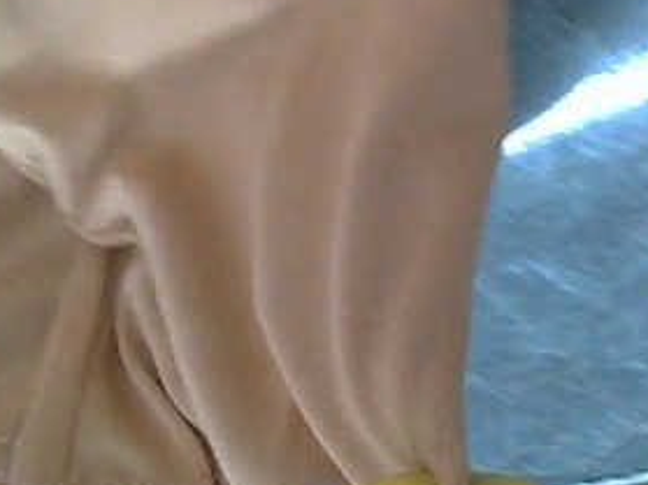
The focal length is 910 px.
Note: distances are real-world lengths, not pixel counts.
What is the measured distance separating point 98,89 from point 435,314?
98mm

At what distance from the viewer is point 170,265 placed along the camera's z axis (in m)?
0.17

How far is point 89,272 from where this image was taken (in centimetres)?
19.1

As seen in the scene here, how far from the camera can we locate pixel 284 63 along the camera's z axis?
6.16 inches

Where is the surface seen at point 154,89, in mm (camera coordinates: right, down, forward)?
(-32, -29, 177)

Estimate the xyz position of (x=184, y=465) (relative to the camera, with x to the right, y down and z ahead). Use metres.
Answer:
(-0.024, 0.040, 0.171)

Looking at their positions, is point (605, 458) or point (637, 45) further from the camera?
point (605, 458)

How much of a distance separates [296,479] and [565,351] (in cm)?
6.9

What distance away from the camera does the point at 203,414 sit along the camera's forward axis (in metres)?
0.16

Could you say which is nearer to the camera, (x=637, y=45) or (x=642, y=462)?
(x=637, y=45)

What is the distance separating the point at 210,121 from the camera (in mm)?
170

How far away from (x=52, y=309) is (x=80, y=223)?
1.8 cm

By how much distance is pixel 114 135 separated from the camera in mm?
180

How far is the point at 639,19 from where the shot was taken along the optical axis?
138mm

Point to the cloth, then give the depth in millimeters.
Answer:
(128, 47), 177 millimeters

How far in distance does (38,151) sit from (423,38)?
0.09 metres

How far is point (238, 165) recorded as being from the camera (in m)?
0.17

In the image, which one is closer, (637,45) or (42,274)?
(637,45)
